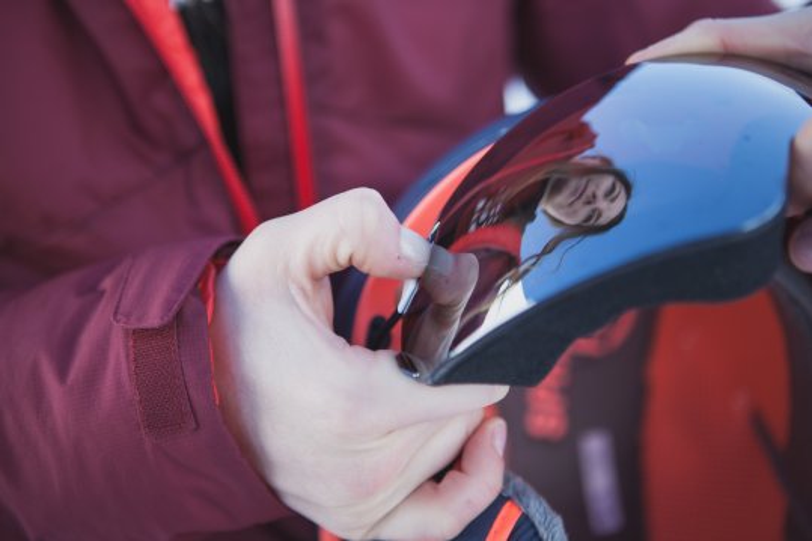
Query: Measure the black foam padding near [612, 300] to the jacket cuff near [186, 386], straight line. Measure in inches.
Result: 7.1 in
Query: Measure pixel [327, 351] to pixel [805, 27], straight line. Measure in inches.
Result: 10.3 in
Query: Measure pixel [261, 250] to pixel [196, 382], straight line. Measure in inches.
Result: 2.5 in
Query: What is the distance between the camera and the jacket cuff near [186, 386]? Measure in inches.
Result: 15.7 in
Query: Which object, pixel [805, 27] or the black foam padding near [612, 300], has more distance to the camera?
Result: Pixel [805, 27]
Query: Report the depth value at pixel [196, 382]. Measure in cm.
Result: 40.0 cm
